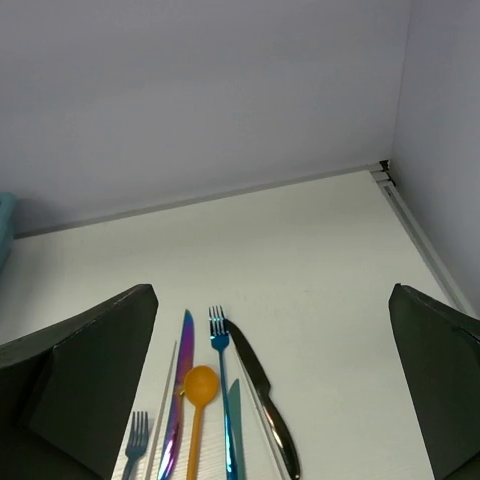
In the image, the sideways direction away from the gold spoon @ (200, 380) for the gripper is right.
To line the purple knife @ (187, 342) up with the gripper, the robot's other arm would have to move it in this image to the right.
